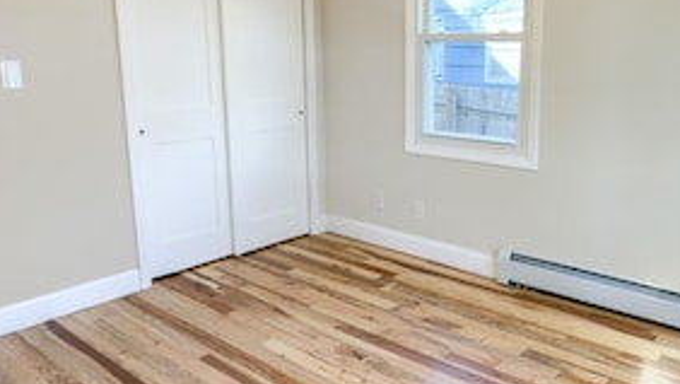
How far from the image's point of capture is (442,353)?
2744mm

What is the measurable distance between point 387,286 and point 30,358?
171 cm

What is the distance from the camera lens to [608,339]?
2.75 metres

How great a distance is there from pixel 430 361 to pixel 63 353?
1612mm

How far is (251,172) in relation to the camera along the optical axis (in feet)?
13.6

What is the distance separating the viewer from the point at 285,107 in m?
4.23

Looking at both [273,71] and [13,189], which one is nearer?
[13,189]

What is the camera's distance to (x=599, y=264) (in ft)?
10.1

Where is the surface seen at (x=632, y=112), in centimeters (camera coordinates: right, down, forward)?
(142, -38, 281)

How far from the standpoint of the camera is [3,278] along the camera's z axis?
3180mm

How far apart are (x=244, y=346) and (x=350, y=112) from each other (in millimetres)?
1859

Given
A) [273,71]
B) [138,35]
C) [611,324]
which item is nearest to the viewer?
[611,324]

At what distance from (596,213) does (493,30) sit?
3.83ft

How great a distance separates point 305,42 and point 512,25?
1.50 m

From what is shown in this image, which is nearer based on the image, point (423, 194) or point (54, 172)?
point (54, 172)

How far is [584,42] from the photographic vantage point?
2921 mm

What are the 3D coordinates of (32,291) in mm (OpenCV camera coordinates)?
(-1462, 473, 3276)

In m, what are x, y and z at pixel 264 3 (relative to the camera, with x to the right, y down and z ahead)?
(-0.45, -1.19, 3.96)

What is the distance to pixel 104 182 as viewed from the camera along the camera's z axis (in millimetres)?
3447

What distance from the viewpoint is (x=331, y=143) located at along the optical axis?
4.41 metres

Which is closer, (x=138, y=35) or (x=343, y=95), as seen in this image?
(x=138, y=35)

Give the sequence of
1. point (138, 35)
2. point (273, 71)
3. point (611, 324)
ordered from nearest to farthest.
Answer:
point (611, 324), point (138, 35), point (273, 71)

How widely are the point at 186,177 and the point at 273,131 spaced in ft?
2.20
